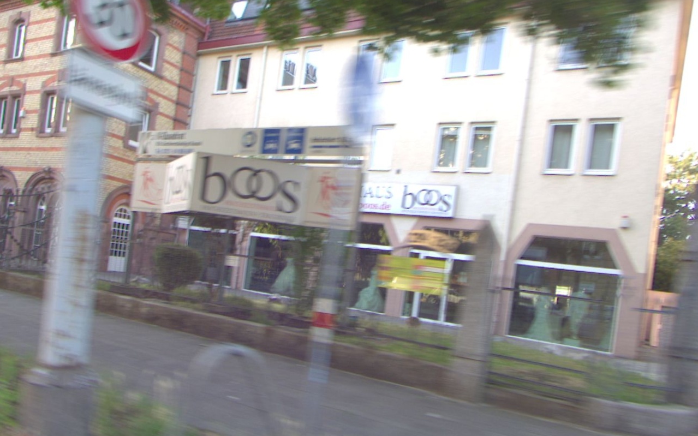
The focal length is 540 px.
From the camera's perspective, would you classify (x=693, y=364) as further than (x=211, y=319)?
No

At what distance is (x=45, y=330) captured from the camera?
7328 millimetres

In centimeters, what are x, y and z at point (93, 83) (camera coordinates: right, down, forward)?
(-162, -81, 342)

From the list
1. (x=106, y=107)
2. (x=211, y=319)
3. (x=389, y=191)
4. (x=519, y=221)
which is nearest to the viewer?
(x=106, y=107)

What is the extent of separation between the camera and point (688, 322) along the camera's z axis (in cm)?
612

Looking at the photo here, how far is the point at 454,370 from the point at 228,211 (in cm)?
492

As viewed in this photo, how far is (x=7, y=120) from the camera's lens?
22622 millimetres

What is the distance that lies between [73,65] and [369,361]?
188 inches

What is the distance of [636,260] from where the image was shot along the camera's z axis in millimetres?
15233

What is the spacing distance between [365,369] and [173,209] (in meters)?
5.36

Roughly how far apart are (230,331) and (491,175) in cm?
1184

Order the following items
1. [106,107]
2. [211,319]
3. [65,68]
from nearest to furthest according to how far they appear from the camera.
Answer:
[65,68], [106,107], [211,319]

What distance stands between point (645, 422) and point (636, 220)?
11333 millimetres

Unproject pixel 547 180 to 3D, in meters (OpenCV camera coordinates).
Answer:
(5.91, -1.02, 16.65)

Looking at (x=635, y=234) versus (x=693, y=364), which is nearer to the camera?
(x=693, y=364)

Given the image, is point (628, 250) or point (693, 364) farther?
point (628, 250)

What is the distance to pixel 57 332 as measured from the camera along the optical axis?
24.4 ft

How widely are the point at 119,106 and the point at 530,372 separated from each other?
19.1 ft

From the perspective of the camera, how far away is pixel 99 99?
347 centimetres

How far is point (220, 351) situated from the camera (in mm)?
7207

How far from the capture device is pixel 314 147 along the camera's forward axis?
9.45m

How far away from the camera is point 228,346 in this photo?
7612 mm

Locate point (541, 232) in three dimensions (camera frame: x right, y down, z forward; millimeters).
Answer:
(5721, 454, 16491)
